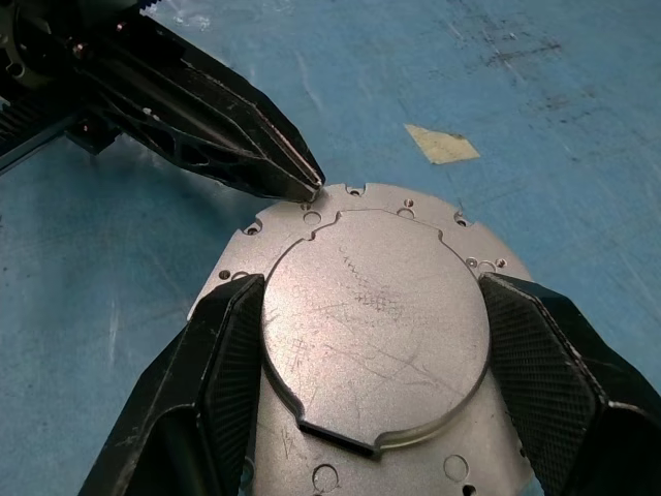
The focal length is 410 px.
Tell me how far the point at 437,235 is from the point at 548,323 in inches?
1.66

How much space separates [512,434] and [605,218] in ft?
0.42

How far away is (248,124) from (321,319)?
57mm

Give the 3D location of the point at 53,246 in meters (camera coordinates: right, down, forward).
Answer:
(-0.098, -0.001, 0.145)

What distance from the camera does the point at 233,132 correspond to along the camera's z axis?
11.1 centimetres

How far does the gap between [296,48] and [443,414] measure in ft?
0.66

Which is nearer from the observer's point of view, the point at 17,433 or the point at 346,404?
the point at 346,404

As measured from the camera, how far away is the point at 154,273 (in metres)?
0.14

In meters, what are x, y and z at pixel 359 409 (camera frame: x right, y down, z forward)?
(0.007, 0.032, 0.081)

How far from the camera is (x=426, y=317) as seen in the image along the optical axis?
9.5 cm

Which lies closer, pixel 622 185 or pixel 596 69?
pixel 622 185

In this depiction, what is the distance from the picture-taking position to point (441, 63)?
8.74 inches

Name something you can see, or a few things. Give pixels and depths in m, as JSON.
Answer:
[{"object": "flat silver lid", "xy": [377, 310], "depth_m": 0.095}]

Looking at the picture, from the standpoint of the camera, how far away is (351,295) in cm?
9.8

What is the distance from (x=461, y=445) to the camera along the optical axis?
0.269ft

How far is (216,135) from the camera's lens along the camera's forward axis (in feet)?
0.36

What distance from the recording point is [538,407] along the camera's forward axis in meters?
0.07

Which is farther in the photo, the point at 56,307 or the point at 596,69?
the point at 596,69
